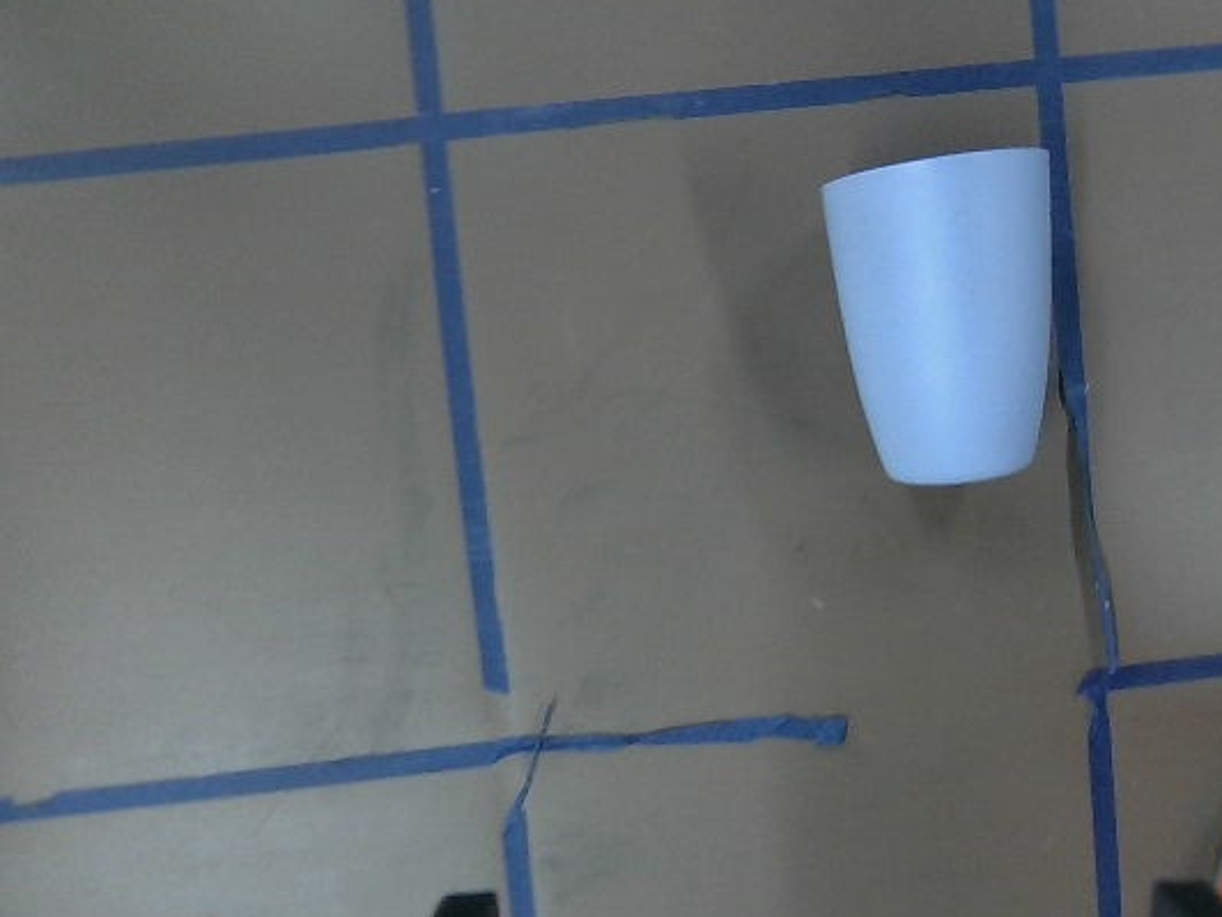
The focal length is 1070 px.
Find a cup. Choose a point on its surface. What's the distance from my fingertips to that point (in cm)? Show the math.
Where the fingertips would meet: at (819, 911), depth ≈ 16.0 cm
Cup: at (942, 237), depth ≈ 34.3 cm
Forward = object depth − fingertip depth = 34.3 − 16.0 = 18.3 cm
Right of the fingertips ≈ 5.4 cm
Down from the fingertips ≈ -15.1 cm
Straight-line distance = √(forward² + right² + down²) = √(18.3² + 5.4² + (-15.1)²) = 24.3 cm
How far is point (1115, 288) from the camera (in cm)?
41.9
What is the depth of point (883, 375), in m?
0.366
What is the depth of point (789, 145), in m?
0.406
